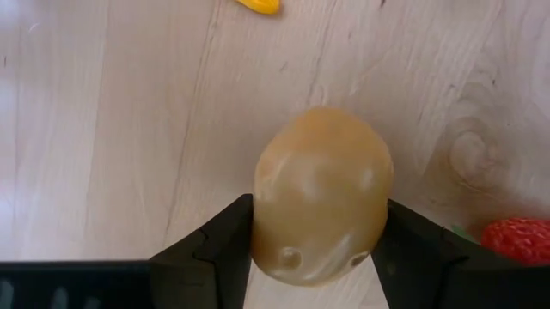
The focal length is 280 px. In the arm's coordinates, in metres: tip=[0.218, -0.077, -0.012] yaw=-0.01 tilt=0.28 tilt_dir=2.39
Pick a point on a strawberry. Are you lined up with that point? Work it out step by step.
Strawberry: at (520, 239)
Spot straight below the gripper: (303, 205)
Gap right in the picture ≈ 0.068 m
Gap up in the picture ≈ -0.002 m
Picture right, in the arm's axes = (cos(yaw), sin(yaw)) = (cos(-0.01), sin(-0.01)) = (1.000, -0.010)
Picture up, in the arm's axes = (-sin(yaw), cos(yaw)) = (0.010, 1.000)
Move = gap right × picture right + gap up × picture up = 0.068 × (1.000, -0.010) + (-0.002) × (0.010, 1.000) = (0.068, -0.003) m
Goal = tip + move = (0.218, -0.077) + (0.068, -0.003) = (0.286, -0.080) m
Distance to move = √(0.068² + (-0.003)²) = 0.068 m
Lined up (within 0.02 m)? 0.068 ≥ 0.02, so no
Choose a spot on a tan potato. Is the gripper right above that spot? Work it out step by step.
Tan potato: at (322, 196)
Spot straight below the gripper: (303, 205)
Gap right in the picture ≈ 0.010 m
Gap up in the picture ≈ 0.014 m
Picture right, in the arm's axes = (cos(yaw), sin(yaw)) = (cos(-0.01), sin(-0.01)) = (1.000, -0.010)
Picture up, in the arm's axes = (-sin(yaw), cos(yaw)) = (0.010, 1.000)
Move = gap right × picture right + gap up × picture up = 0.010 × (1.000, -0.010) + 0.014 × (0.010, 1.000) = (0.010, 0.014) m
Goal = tip + move = (0.218, -0.077) + (0.010, 0.014) = (0.228, -0.063) m
Distance to move = √(0.010² + 0.014²) = 0.017 m
Lined up (within 0.02 m)? 0.017 < 0.02, so yes
